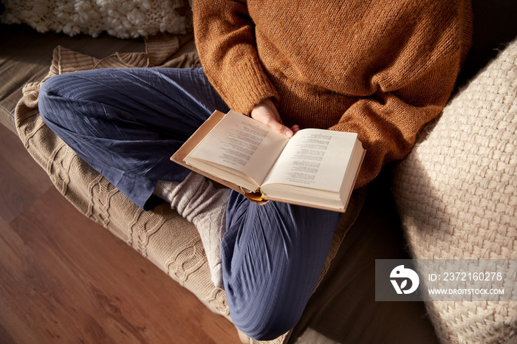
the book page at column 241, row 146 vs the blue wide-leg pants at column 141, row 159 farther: the blue wide-leg pants
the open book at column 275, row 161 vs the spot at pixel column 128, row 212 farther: the spot at pixel column 128, row 212
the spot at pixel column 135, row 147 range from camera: 79.2 cm
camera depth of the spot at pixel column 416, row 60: 67.8 cm
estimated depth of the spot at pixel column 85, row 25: 107.0 cm
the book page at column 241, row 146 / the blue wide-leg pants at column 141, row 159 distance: 22.3 cm
